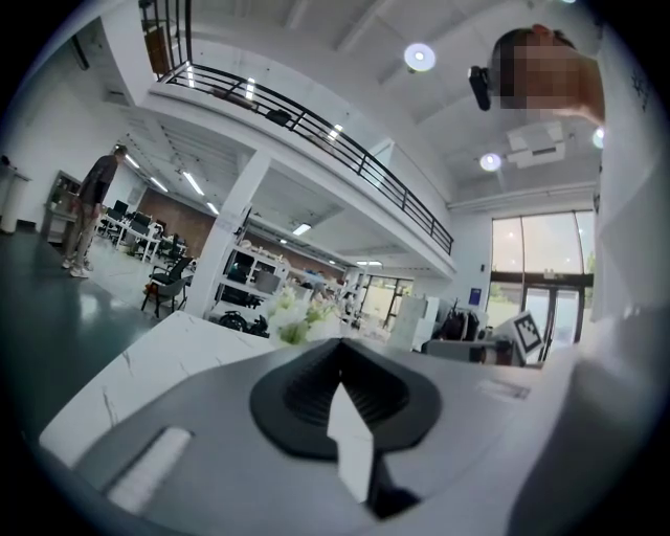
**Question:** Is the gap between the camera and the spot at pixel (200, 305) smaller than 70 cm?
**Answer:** No.

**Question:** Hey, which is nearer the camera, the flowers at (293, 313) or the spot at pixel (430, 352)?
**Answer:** spot at pixel (430, 352)

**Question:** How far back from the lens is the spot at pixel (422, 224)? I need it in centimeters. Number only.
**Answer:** 373.5

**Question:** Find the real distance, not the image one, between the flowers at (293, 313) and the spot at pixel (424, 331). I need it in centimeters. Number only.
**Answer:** 474.1

